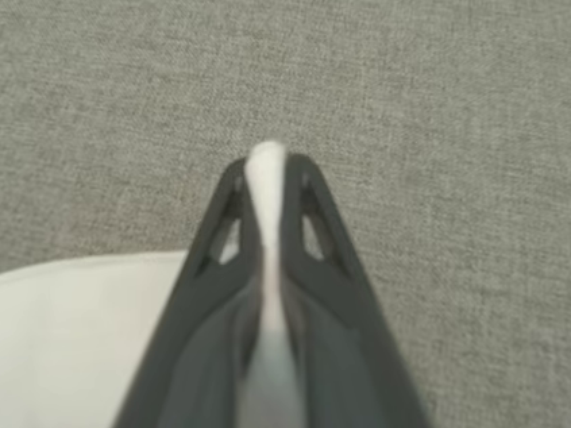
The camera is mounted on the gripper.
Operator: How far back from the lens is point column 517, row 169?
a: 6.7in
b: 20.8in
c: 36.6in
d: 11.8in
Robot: a
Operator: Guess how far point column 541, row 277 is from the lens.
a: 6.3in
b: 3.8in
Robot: a
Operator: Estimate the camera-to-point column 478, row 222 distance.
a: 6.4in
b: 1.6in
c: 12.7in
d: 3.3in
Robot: a
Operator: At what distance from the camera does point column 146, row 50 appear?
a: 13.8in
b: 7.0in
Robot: b
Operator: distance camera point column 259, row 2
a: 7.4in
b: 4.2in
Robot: a
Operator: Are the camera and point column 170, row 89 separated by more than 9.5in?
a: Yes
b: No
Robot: b
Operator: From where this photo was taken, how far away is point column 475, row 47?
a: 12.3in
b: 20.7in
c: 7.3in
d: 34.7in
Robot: c
